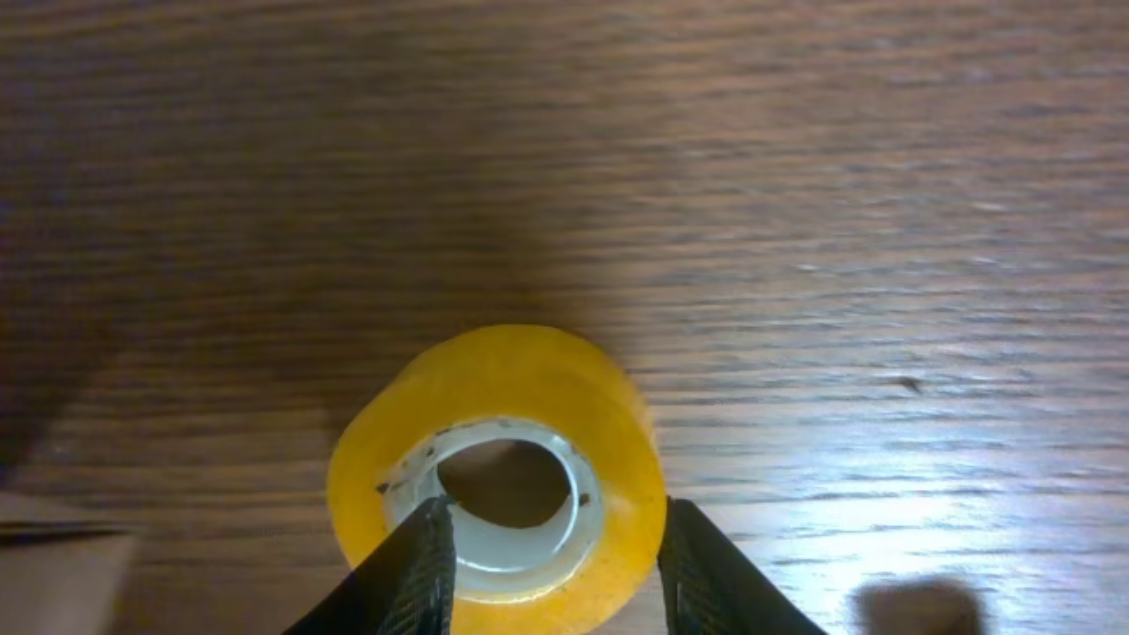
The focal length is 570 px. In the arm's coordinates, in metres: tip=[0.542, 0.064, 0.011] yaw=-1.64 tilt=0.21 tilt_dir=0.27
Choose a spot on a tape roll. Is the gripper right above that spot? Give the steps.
Tape roll: pixel (515, 381)
Going straight down, the gripper lands at: (558, 521)
Offset right in the picture ≈ -0.007 m
Offset up in the picture ≈ 0.025 m
Picture right, in the arm's axes = (cos(yaw), sin(yaw)) = (cos(-1.64), sin(-1.64)) = (-0.069, -0.998)
Picture up, in the arm's axes = (-sin(yaw), cos(yaw)) = (0.998, -0.069)
Move = offset right × picture right + offset up × picture up = -0.007 × (-0.069, -0.998) + 0.025 × (0.998, -0.069) = (0.025, 0.005) m
New position = tip + move = (0.542, 0.064) + (0.025, 0.005) = (0.567, 0.069) m
Distance to move = √(0.025² + 0.005²) = 0.025 m
Lined up (within 0.02 m)? 0.025 ≥ 0.02, so no
